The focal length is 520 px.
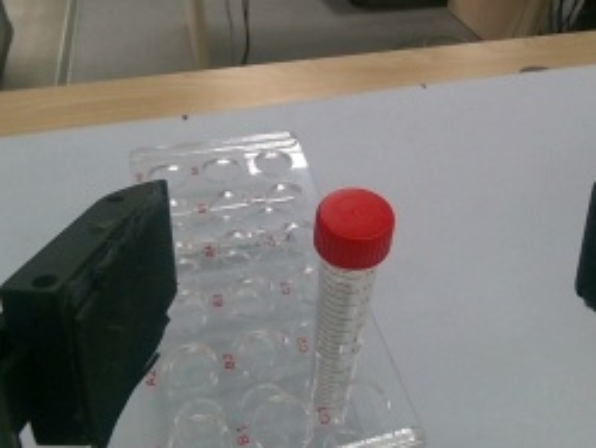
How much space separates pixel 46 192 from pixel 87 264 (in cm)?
28.5

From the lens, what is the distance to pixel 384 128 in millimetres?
387

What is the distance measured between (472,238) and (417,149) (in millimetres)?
89

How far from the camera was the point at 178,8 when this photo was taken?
2.166 meters

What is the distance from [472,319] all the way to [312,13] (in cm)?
211.4

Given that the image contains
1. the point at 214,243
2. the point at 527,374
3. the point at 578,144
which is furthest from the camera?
the point at 578,144

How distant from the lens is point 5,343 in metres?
0.067

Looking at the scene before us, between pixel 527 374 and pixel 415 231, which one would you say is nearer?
pixel 527 374

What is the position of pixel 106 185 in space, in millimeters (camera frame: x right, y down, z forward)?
(-120, -24, 332)

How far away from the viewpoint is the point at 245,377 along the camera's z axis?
16.5 cm

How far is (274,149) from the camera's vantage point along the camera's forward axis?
0.812 feet

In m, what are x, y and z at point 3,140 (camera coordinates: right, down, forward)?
(-0.201, -0.058, 0.362)

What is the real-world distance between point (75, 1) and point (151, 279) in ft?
8.115

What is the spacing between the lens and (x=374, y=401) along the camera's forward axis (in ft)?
0.523

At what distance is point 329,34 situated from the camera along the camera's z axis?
2012 mm

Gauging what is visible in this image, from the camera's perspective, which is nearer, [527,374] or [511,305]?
[527,374]

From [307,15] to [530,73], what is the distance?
1.849 m

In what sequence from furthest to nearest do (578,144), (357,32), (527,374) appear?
(357,32), (578,144), (527,374)

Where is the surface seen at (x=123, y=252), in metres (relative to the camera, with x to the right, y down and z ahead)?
(-0.025, 0.004, 0.077)

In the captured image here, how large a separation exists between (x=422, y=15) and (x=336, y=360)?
2298 millimetres

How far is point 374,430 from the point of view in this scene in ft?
0.501

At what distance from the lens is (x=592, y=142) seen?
384 millimetres

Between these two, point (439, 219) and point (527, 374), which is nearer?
point (527, 374)
